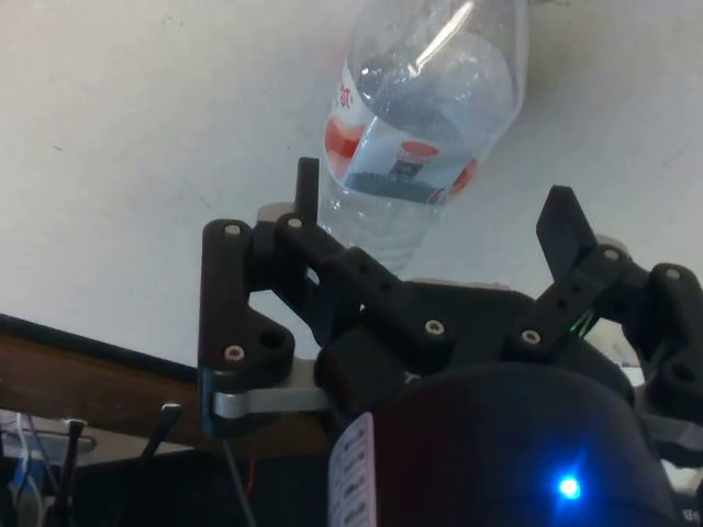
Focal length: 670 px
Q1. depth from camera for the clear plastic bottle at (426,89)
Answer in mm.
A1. 229 mm.

